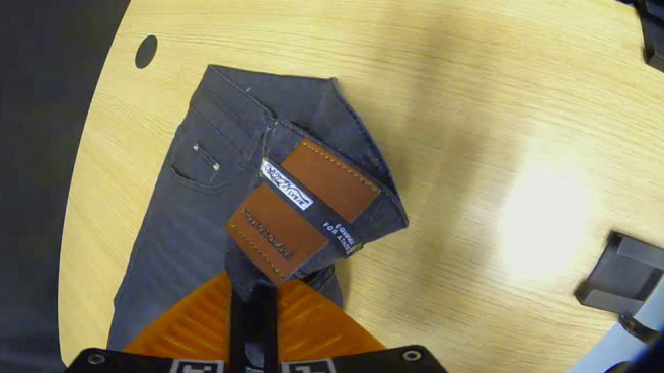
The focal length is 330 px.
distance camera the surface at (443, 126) about 206 mm
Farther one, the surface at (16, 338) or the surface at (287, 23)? the surface at (16, 338)
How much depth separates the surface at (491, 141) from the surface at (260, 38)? about 85 mm
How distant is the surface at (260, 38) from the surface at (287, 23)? about 33 mm
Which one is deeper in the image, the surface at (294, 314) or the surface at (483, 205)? the surface at (483, 205)
